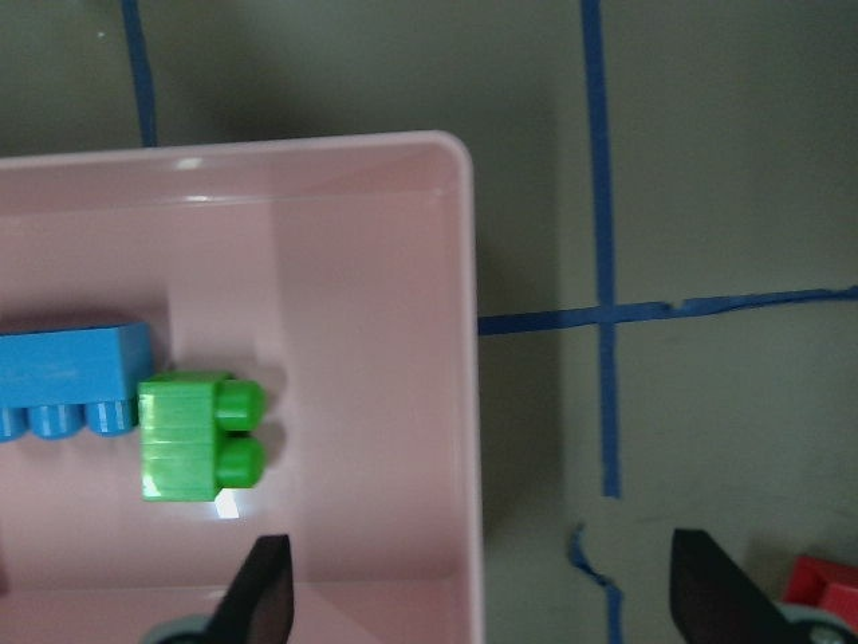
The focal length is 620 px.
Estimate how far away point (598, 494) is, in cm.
35.3
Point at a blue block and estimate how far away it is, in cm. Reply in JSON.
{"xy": [70, 379], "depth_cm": 31.5}
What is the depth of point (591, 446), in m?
0.350
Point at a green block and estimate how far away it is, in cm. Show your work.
Position in the image: (197, 415)
Endpoints: (141, 436), (250, 436)
Size in pixels = 250 - 141 = 109 px
Physical size ≈ 5.5 cm
Depth = focal length * physical size / size in pixels = 620 * 5.5 / 109 = 31.3 cm
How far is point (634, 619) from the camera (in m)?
0.361
